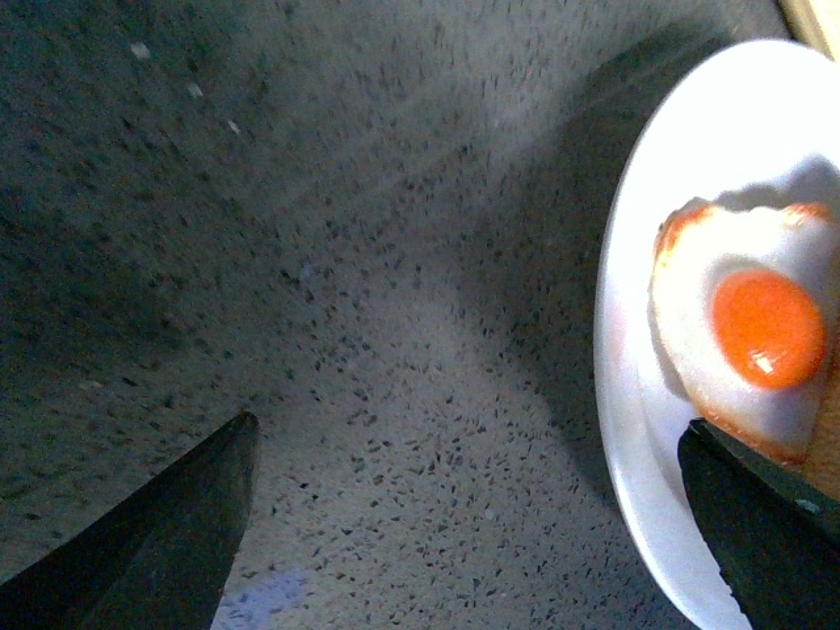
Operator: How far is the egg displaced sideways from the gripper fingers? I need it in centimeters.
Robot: Around 10.4 cm to the right.
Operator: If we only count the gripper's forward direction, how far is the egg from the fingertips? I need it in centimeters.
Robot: Roughly 6.9 cm.
